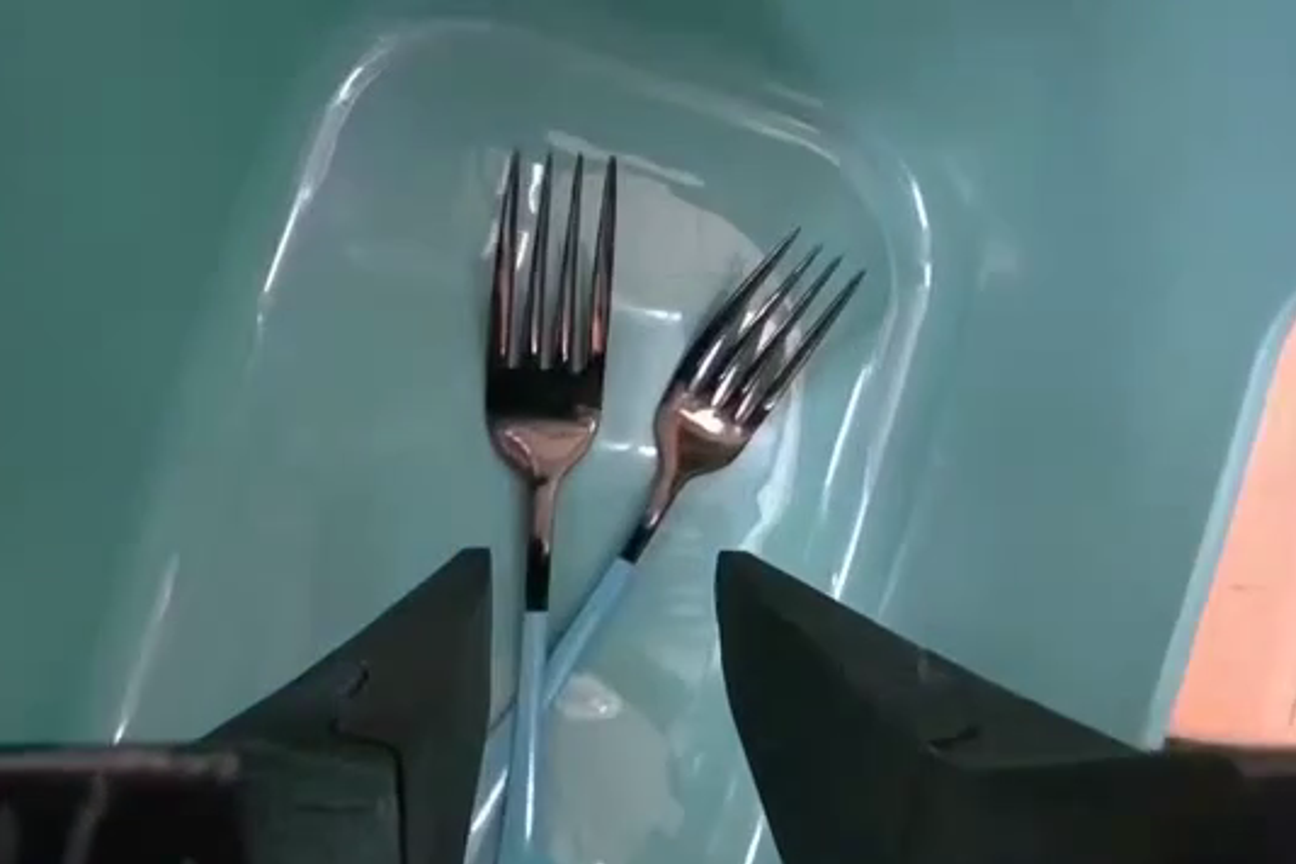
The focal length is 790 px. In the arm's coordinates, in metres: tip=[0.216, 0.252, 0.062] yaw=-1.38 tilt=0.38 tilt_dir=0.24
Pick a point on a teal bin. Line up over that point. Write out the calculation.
Teal bin: at (122, 209)
Spot straight below the gripper: (589, 539)
Gap right in the picture ~ -0.087 m
Gap up in the picture ~ 0.065 m
Picture right, in the arm's axes = (cos(yaw), sin(yaw)) = (cos(-1.38), sin(-1.38)) = (0.190, -0.982)
Picture up, in the arm's axes = (-sin(yaw), cos(yaw)) = (0.982, 0.190)
Move = gap right * picture right + gap up * picture up = -0.087 * (0.190, -0.982) + 0.065 * (0.982, 0.190) = (0.047, 0.098) m
New position = tip + move = (0.216, 0.252) + (0.047, 0.098) = (0.263, 0.350) m
Length of the move = sqrt(0.047**2 + 0.098**2) = 0.109 m
Lined up before moving (within 0.02 m)? 0.109 >= 0.02, so no
